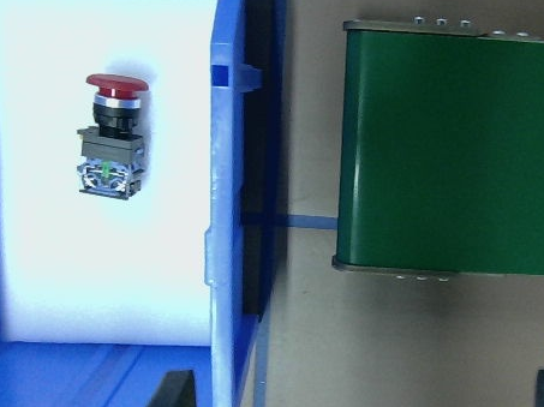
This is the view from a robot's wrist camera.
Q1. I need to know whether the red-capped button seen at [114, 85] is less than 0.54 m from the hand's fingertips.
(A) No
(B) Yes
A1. B

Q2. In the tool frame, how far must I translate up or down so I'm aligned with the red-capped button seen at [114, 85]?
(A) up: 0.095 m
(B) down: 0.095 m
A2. A

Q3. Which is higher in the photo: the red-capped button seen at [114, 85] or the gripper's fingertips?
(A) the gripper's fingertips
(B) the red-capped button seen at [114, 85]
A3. B

